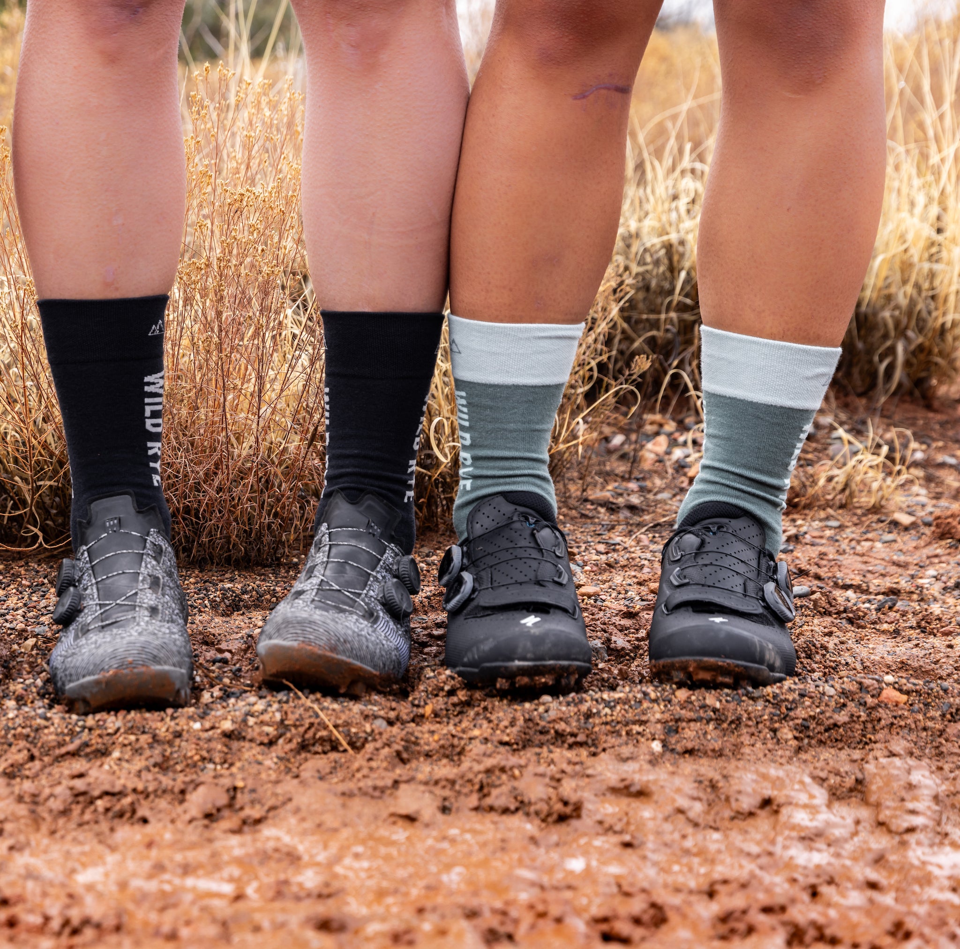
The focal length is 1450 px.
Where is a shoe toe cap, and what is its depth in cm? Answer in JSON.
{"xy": [339, 637], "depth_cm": 92.6}
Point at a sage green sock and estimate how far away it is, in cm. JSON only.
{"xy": [507, 407], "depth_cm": 101.2}
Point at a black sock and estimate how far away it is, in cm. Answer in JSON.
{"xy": [108, 396], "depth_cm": 96.5}
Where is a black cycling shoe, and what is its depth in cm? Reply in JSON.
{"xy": [512, 598], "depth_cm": 97.4}
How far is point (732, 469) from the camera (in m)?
1.027
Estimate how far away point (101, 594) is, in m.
0.955
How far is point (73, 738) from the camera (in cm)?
88.6
